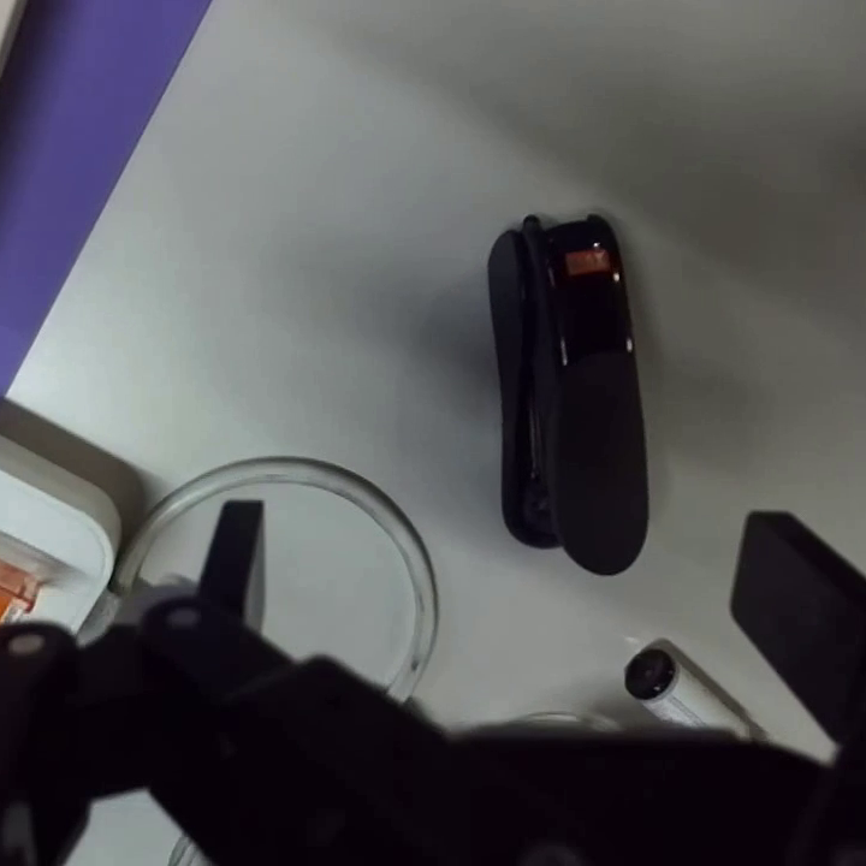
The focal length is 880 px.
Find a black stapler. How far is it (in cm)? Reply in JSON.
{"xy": [573, 425], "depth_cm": 30.4}
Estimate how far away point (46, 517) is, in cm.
29.3
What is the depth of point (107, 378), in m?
0.327
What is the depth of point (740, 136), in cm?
34.5
